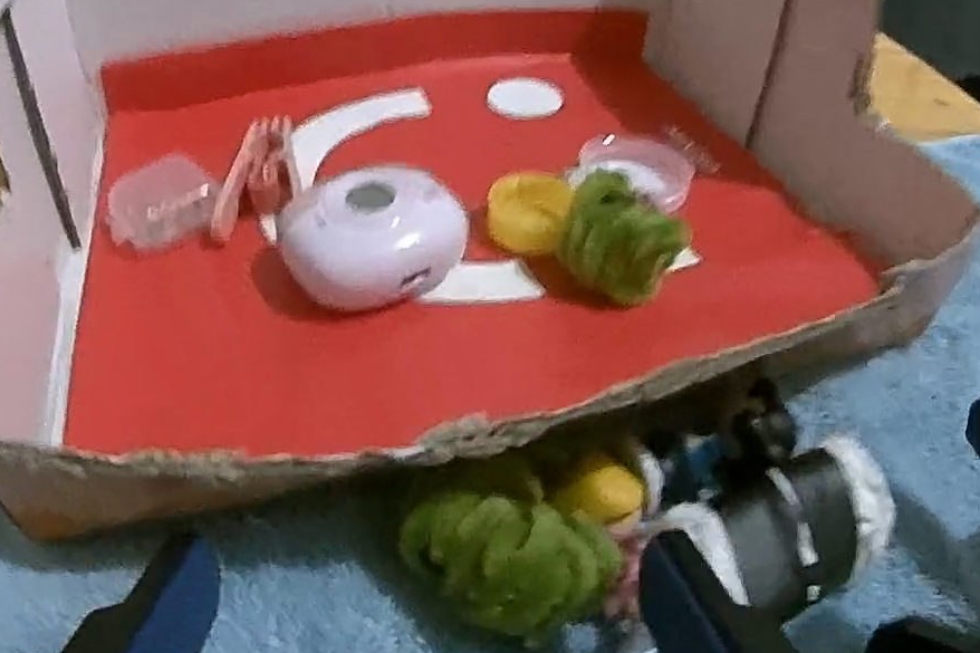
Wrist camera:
If the cardboard box at pixel (142,11) were knocked straight sideways toward the farther of the photo's left and right edges, which edge would it head for, right or left?
1: left
2: right
2
If x were measured rightward from the left edge, which of the cardboard box at pixel (142,11) and the image centre would have the higher x, the object or the centre?
1: the centre
2: the object
1
